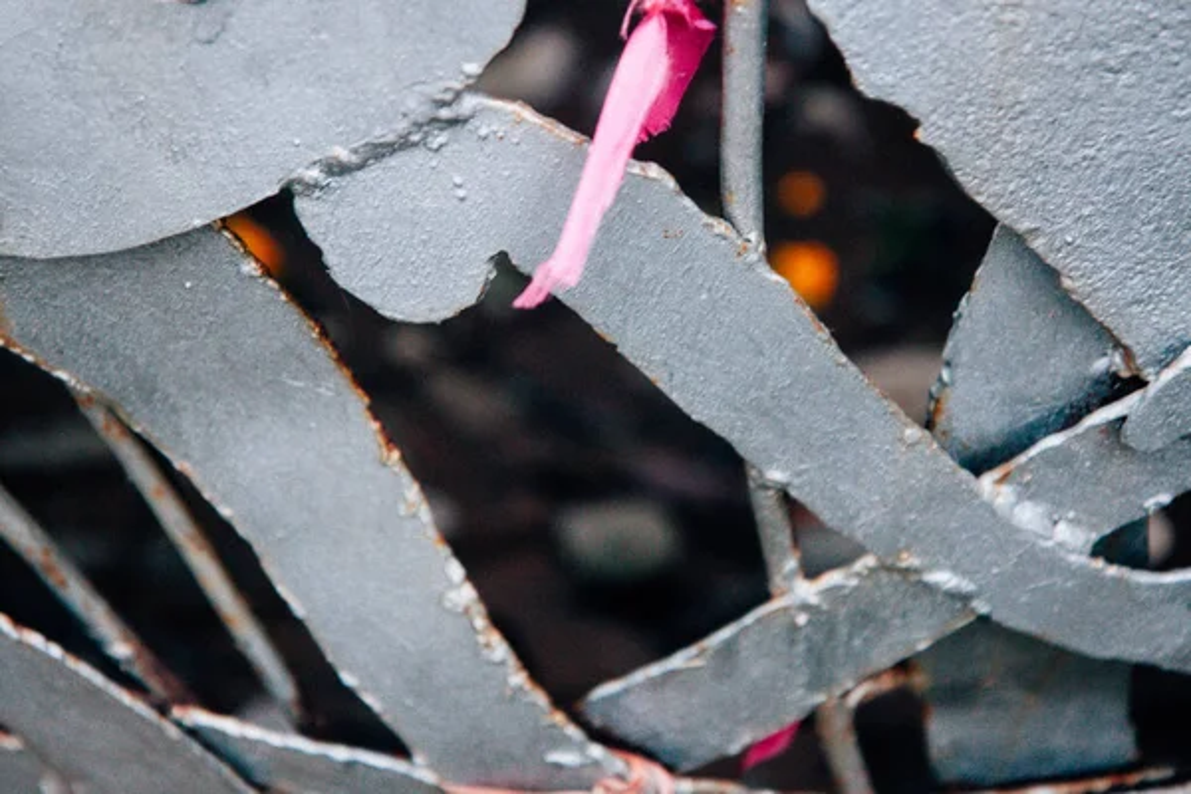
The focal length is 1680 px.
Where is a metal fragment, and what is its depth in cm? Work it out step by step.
Pixel: (773, 663)
Endpoints: (602, 727), (959, 596)
Apparent size = sqrt((959 - 602)**2 + (727 - 596)**2) = 380 px
Actual size ~ 10.2 cm
Distance from the camera = focal length * actual size / apparent size = 1680 * 10.2 / 380 = 45.1 cm
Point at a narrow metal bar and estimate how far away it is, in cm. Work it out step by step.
Pixel: (195, 550)
Endpoints: (88, 396), (294, 709)
Apparent size = sqrt((294 - 88)**2 + (709 - 396)**2) = 375 px
Actual size ~ 10.3 cm
Distance from the camera = focal length * actual size / apparent size = 1680 * 10.3 / 375 = 46.1 cm
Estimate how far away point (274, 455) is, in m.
0.424
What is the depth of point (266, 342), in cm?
40.6
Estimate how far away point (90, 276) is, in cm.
40.1
